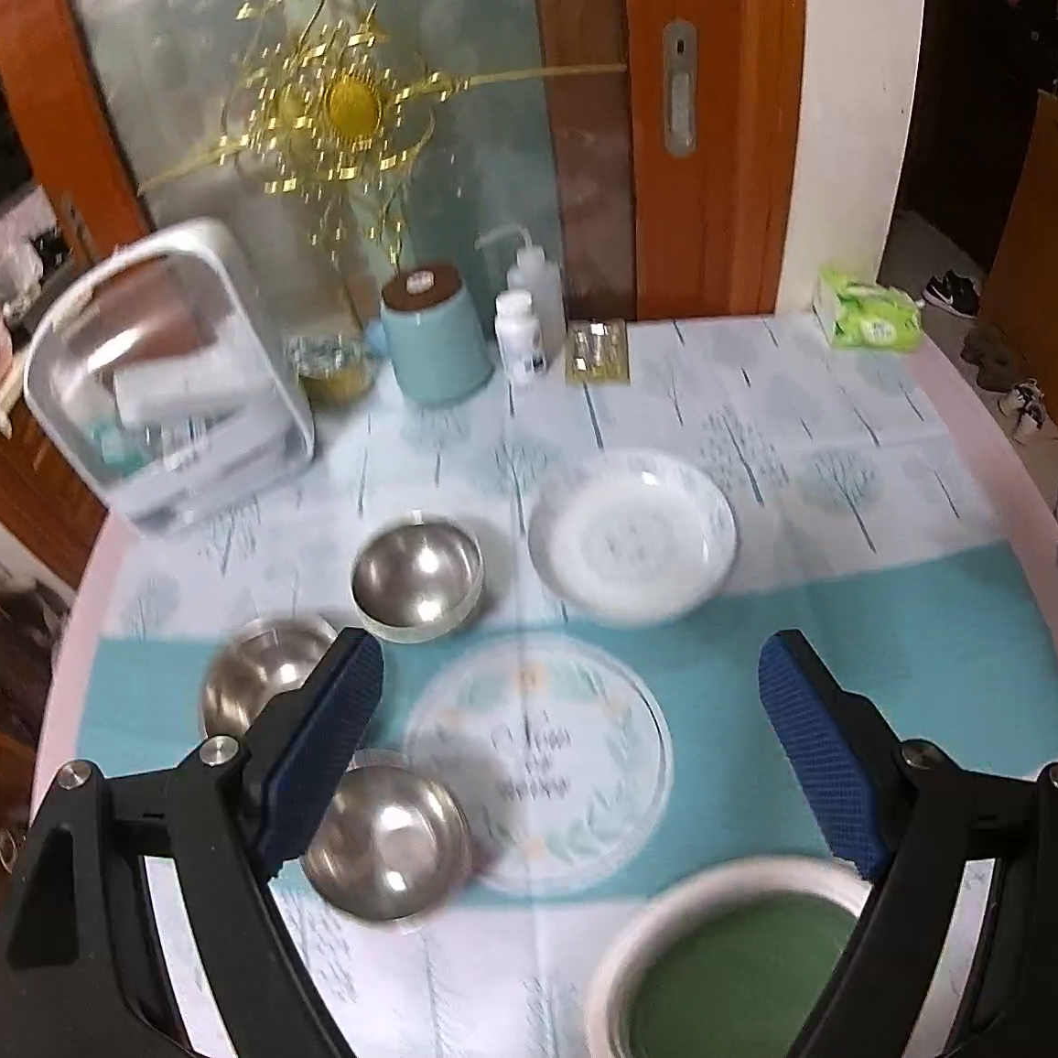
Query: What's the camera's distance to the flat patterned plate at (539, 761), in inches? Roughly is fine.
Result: The flat patterned plate at (539, 761) sits about 15 in away.
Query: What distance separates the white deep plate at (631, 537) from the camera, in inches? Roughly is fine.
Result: It's roughly 20 in from the lens.
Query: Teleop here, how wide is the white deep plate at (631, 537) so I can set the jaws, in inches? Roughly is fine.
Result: Probably around 7 in.
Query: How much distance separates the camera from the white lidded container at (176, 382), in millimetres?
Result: The depth is 456 mm.
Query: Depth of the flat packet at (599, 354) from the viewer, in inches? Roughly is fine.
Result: Maybe 26 in.
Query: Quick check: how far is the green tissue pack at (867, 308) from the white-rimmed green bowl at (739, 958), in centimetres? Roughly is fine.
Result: Estimated: 71 cm.
